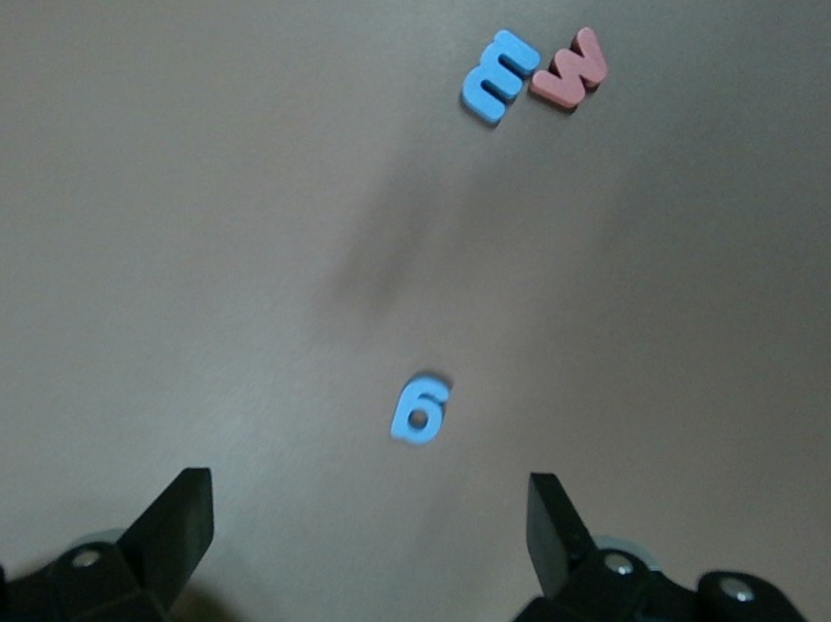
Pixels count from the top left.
In this image, is the small blue letter @ [509, 58] less than 20 inches from the tips of the fingers? Answer: Yes.
